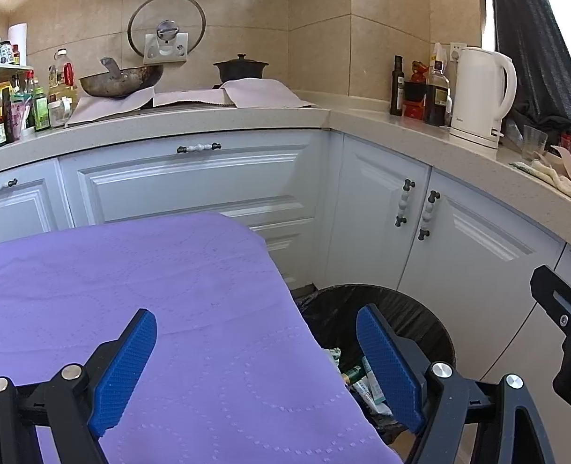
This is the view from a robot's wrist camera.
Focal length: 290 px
Please estimate how far the bin at 416,320 lies from the purple cloth at 64,296.
=> 52.8 cm
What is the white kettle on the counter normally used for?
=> Boiling water.
Compute the depth difference, the spot at 125,111 minus the bin at 416,320.
=> 19.8 cm
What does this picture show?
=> A kitchen with pale cabinets and a cluttered counter is seen beyond a purple surface, with blue-padded gripper fingers in the foreground.
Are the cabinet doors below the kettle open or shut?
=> The cabinet doors are shut.
